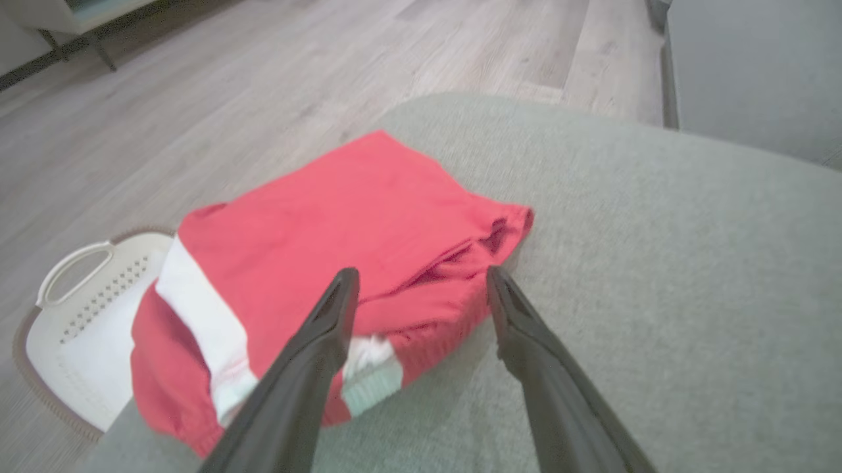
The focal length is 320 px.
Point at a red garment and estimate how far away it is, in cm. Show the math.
Pixel: (343, 223)
Edges: (131, 376), (522, 205)
Apparent span = sqrt((522 - 131)^2 + (376 - 205)^2) = 427 px
Actual span: about 20.4 cm
Distance = focal length * actual span / apparent span = 320 * 20.4 / 427 = 15.3 cm
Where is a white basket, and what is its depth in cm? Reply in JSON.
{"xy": [85, 309], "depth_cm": 47.8}
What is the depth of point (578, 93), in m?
0.95
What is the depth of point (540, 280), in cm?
16.9
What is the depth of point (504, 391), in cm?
13.8
